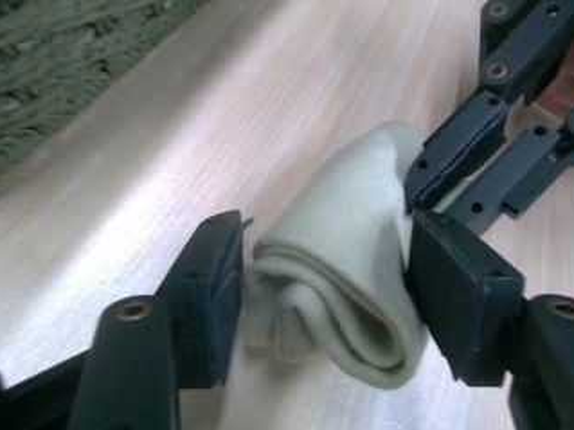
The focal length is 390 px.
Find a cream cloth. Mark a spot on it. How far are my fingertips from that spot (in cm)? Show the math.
Where the fingertips would meet: at (323, 241), depth: about 11.4 cm
Cream cloth: at (328, 301), depth: about 8.1 cm
Forward = object depth - fingertip depth = 8.1 - 11.4 = -3.3 cm
Right of the fingertips: about -0.2 cm
Down from the fingertips: about 1.0 cm
Distance = sqrt(forward^2 + right^2 + down^2) = sqrt((-3.3)^2 + (-0.2)^2 + 1.0^2) = 3.5 cm
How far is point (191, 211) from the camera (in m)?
0.119
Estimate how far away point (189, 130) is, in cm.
13.2
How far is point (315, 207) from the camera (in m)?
0.090
